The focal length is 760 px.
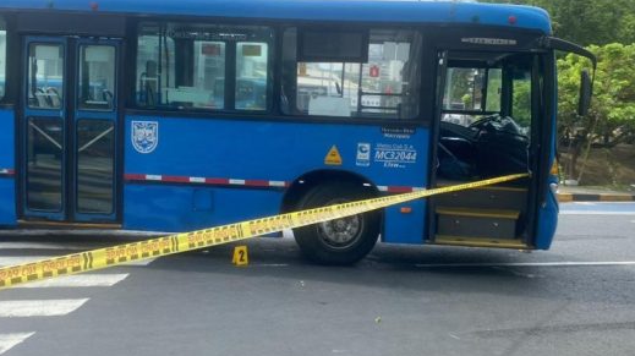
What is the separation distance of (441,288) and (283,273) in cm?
169

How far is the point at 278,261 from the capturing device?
879 cm

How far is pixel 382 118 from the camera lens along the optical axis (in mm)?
8409

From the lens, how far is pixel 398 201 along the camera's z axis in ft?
26.5

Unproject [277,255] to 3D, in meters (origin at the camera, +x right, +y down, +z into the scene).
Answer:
(-0.49, 0.93, 9.15)

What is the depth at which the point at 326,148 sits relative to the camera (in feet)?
27.8

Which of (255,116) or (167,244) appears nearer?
(167,244)

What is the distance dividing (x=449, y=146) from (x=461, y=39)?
6.00 feet

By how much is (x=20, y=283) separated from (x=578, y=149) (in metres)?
22.0

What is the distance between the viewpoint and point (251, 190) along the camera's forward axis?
8.62m

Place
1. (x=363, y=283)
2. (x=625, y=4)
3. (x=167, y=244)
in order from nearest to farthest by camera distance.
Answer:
(x=167, y=244)
(x=363, y=283)
(x=625, y=4)

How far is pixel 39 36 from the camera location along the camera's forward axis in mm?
8814

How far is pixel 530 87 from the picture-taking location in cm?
865

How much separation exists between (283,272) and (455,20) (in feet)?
10.9

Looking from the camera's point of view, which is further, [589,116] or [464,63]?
[589,116]

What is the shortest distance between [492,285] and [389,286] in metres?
1.18

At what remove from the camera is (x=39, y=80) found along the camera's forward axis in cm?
887

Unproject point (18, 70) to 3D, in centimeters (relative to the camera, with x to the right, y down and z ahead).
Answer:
(-349, -126, 884)

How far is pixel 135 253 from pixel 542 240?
4.54 meters

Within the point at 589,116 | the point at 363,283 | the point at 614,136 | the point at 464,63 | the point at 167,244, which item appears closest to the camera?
the point at 167,244

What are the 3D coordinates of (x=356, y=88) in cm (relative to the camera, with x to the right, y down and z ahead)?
(44, -99, 842)

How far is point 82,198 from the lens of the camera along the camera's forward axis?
29.1ft

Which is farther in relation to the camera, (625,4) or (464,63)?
(625,4)
